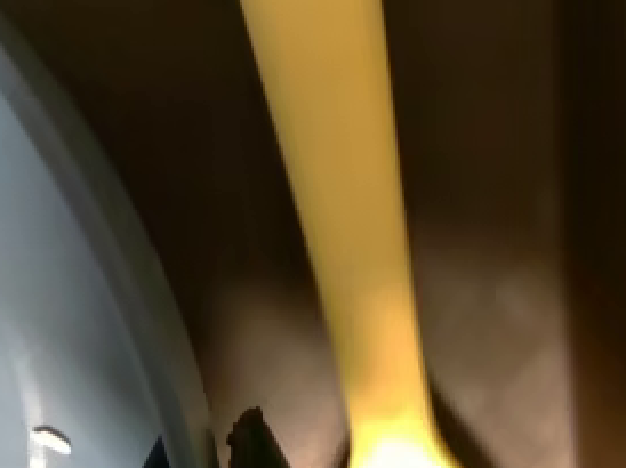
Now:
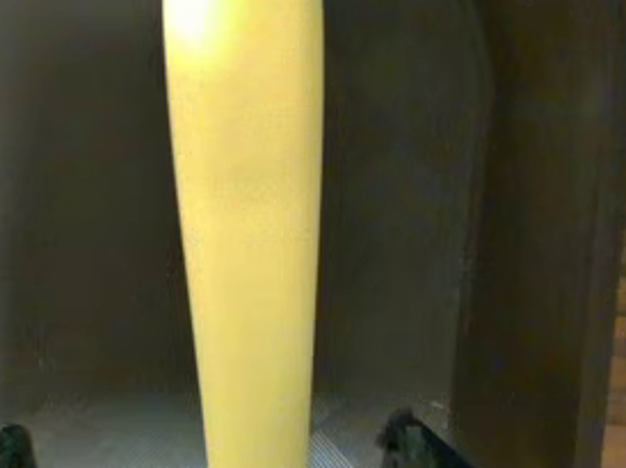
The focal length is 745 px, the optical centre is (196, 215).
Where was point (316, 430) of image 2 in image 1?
[420, 245]
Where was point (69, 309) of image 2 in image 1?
[178, 166]
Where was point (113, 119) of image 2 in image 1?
out of view
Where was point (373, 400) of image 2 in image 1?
[472, 209]
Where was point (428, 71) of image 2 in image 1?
out of view
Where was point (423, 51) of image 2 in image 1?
out of view
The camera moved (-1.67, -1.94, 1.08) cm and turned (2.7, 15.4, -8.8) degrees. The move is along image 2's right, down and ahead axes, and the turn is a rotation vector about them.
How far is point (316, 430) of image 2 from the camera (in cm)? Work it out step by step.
Match in image 1: (420, 245)
Lens distortion: small
Without the rotation = (420, 245) rotated by (-2.7, -15.4, 8.8) degrees = (205, 296)
Disparity in y = 296 - 430 = -134 px
Pixels from centre = 296 - 215 = 81 px
Depth = (focal length * move down - pixels from centre * move ahead) / disparity = (745 * (-1.94) - 81 * 1.08) / (-134) = (-1445.3 - 87.48) / (-134) = -1532.78 / (-134) = 11.4 cm
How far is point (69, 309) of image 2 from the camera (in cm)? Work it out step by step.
Match in image 1: (178, 166)
Lens distortion: small
Without the rotation = (178, 166) rotated by (-2.7, -15.4, 8.8) degrees = (-22, 182)
Disparity in y = 182 - 309 = -127 px
Pixels from centre = 182 - 215 = -33 px
Depth = (focal length * move down - pixels from centre * move ahead) / disparity = (745 * (-1.94) - (-33) * 1.08) / (-127) = (-1445.3 - (-35.64)) / (-127) = -1409.66 / (-127) = 11.1 cm
